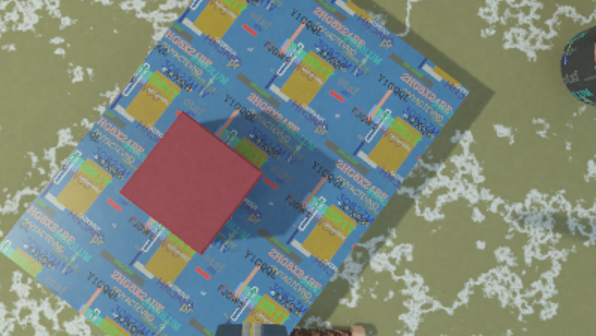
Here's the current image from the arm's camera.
**Say which is nearer to the lens: the block at column 192, row 182 or the spot at column 426, row 116.**
The block at column 192, row 182.

**What distance separates the book at column 277, row 108 from the camera in meters?**
0.271 metres.

**Guess how far the bolt at column 331, row 335 is from the lens. (Unit: meters)**
0.294 metres.

**How far away from the viewer does the spot at column 426, row 180 sit in meters?**
0.313 metres.

**Which of the spot at column 147, row 128 and the spot at column 511, row 78 is the camera farther from?**
The spot at column 511, row 78.

